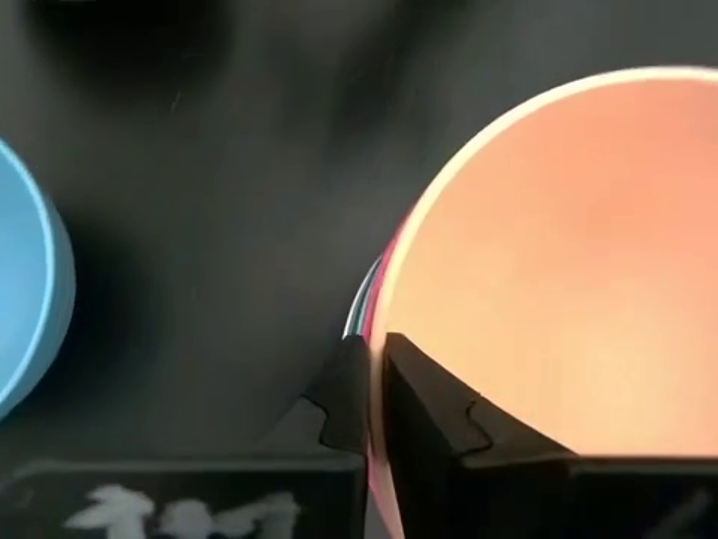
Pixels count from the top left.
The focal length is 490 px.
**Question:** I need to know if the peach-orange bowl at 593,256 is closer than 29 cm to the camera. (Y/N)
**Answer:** Y

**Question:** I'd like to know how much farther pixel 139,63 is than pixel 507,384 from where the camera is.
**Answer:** 13.0 cm

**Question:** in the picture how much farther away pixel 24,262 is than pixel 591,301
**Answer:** 8.3 cm

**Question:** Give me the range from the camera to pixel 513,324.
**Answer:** 14.5 cm

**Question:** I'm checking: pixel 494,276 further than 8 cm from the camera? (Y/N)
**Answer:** Y

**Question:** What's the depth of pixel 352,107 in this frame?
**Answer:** 28.1 cm

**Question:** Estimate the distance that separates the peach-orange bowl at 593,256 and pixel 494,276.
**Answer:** 3.3 cm

